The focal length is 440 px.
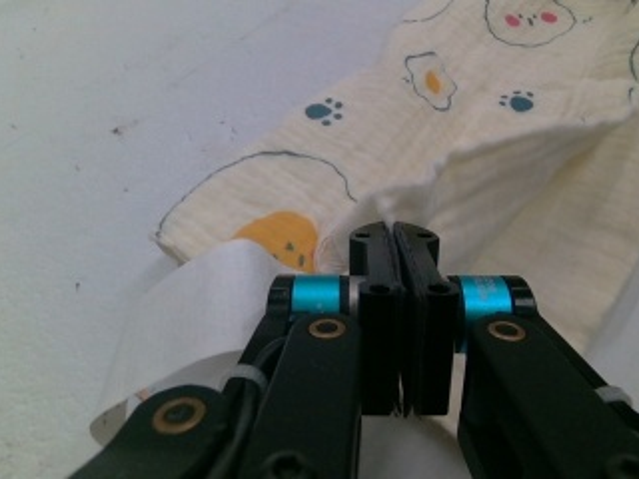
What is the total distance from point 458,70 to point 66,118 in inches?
7.90

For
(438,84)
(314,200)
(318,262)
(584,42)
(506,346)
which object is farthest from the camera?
(584,42)

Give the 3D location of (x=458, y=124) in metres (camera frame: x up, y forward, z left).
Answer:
(0.051, 0.187, -0.061)

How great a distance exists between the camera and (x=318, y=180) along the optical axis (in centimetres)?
16.3

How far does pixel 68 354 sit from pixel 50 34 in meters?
0.236

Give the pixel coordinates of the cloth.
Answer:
(524,128)

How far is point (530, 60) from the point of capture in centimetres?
21.7

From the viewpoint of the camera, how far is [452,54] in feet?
0.719

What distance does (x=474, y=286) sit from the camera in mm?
81

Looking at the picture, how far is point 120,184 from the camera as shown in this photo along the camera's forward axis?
0.643ft

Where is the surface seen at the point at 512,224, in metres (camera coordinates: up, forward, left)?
(0.006, 0.158, -0.072)

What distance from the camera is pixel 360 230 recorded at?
10.9cm

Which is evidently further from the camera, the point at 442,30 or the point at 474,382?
the point at 442,30

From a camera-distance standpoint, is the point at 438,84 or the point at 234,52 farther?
the point at 234,52

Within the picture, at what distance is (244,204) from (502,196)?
0.092 m

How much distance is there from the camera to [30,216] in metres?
0.190

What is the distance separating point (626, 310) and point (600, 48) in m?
0.156

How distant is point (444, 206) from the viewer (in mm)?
140
